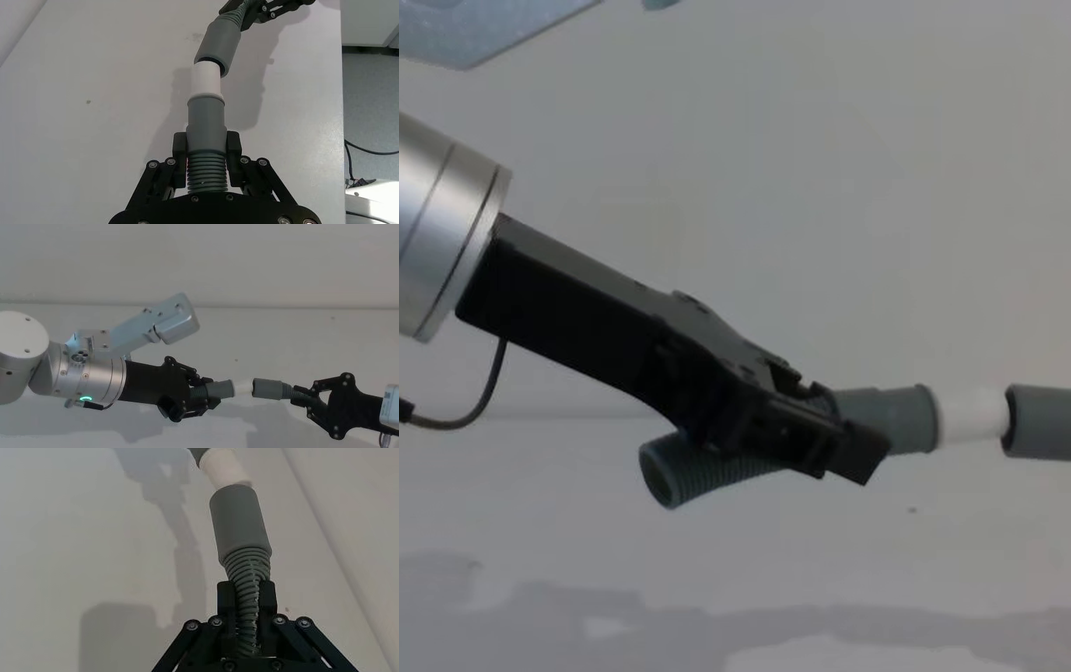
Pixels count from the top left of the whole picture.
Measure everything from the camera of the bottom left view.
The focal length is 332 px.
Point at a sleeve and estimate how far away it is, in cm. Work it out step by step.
Location: (220, 463)
Opposite edges: (209, 478), (240, 462)
Size in pixels = sqrt((240 - 209)^2 + (478 - 462)^2) = 35 px
Actual size ≈ 2.0 cm
Depth = focal length * actual size / size in pixels = 332 * 2.0 / 35 = 19.0 cm
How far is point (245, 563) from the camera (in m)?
0.168
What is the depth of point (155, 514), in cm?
33.1
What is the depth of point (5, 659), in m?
0.207
